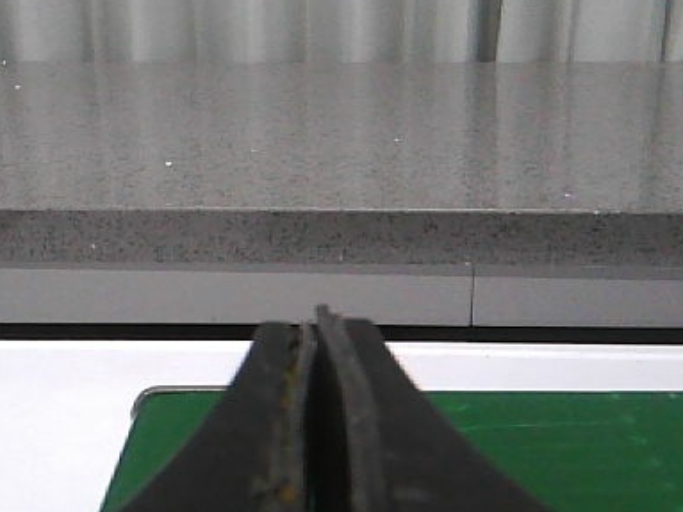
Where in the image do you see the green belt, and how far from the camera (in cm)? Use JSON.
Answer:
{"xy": [594, 487], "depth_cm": 35.2}

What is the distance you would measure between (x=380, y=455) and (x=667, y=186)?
0.584m

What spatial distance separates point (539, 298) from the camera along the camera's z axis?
1.979 feet

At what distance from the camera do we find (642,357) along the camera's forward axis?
1.946 feet

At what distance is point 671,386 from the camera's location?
0.561 metres

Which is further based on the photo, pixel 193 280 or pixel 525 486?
pixel 193 280

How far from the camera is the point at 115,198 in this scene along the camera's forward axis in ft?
1.950

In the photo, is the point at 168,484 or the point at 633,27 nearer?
the point at 168,484

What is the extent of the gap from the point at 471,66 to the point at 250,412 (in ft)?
3.283

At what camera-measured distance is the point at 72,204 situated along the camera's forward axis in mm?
583

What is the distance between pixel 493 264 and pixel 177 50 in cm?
60.5

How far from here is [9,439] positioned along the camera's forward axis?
0.497 meters

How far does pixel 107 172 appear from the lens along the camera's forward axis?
0.651 m

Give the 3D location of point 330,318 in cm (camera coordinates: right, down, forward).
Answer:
(-0.1, 0.8, 11.7)

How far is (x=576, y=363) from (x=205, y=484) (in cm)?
53.8

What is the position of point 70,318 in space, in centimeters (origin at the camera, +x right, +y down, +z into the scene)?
(-18.9, 4.3, 61.3)

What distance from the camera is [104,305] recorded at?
0.608m

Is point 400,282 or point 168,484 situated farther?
point 400,282
